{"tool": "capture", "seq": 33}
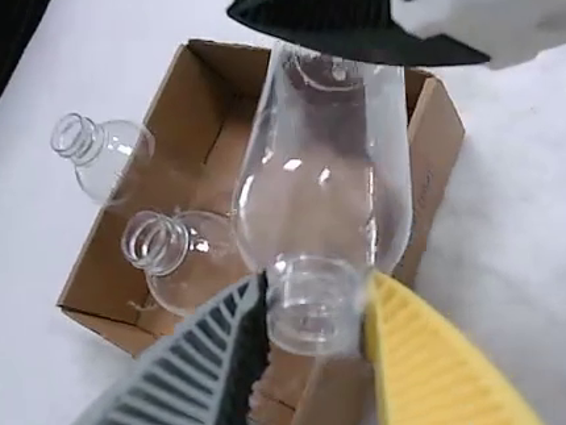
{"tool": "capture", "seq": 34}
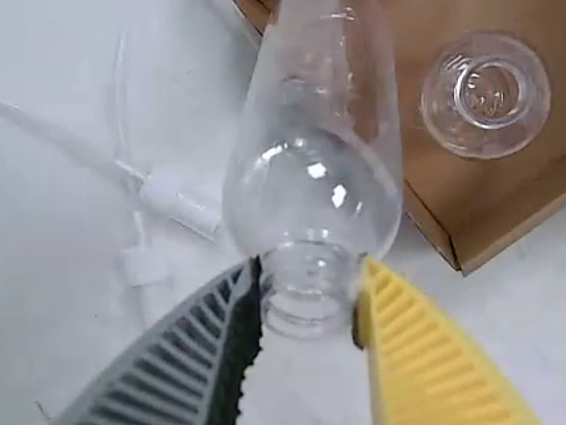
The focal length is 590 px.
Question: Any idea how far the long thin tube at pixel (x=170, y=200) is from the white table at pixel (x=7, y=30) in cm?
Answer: 12 cm

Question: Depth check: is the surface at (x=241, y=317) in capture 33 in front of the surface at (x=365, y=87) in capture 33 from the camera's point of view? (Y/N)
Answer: Y

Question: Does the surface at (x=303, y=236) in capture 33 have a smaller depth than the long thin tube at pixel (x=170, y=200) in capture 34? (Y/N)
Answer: Y

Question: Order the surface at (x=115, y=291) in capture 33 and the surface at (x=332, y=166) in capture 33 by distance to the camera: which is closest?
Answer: the surface at (x=332, y=166) in capture 33

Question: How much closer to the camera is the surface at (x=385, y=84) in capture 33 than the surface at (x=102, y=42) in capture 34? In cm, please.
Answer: 14 cm

